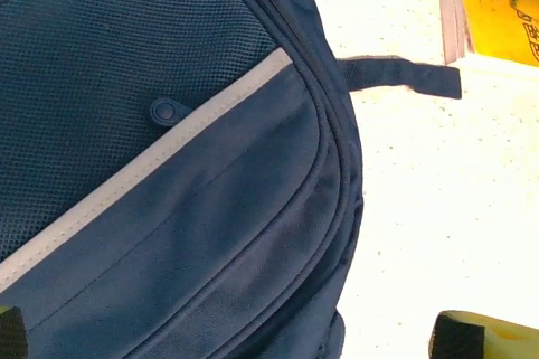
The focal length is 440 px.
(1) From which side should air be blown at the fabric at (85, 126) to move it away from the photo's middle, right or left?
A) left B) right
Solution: B
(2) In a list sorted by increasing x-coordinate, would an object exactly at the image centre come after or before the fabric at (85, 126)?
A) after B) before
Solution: A
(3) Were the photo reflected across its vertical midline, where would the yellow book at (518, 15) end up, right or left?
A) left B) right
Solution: A
